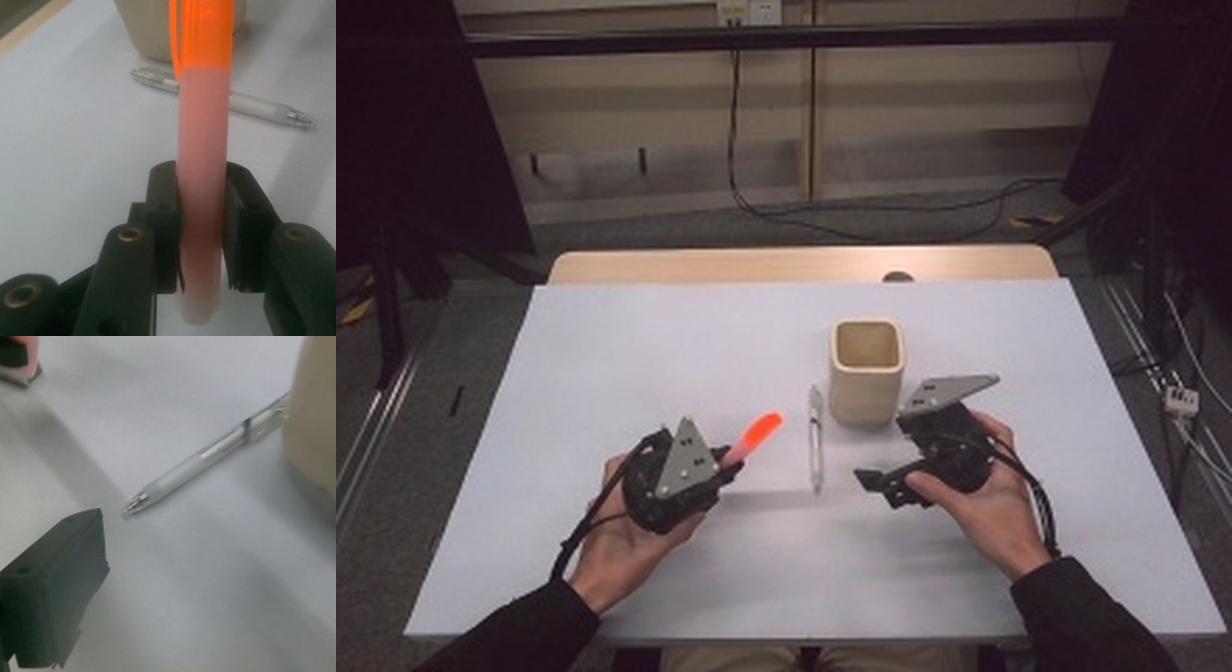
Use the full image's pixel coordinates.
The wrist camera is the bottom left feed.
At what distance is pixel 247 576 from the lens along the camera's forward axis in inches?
5.88

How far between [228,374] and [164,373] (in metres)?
0.049

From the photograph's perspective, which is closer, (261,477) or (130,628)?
(130,628)

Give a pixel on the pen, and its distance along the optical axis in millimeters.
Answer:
(206, 455), 179 millimeters

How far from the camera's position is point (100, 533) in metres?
0.093

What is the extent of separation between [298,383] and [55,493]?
0.487 ft

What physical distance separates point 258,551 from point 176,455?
0.257ft

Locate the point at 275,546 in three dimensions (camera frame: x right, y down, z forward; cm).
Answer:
(5.6, 2.2, 15.4)

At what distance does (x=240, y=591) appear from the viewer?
0.481 feet

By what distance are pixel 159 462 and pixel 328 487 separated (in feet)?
0.327

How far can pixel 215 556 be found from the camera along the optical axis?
0.516ft

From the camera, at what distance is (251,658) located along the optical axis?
132mm

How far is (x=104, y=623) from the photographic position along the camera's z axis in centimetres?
15.0

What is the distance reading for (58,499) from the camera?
0.190 m

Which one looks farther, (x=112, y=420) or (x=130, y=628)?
(x=112, y=420)

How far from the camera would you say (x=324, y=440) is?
0.134 m

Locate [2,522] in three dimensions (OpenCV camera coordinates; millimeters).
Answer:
(-95, 11, 187)

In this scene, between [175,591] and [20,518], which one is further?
[20,518]
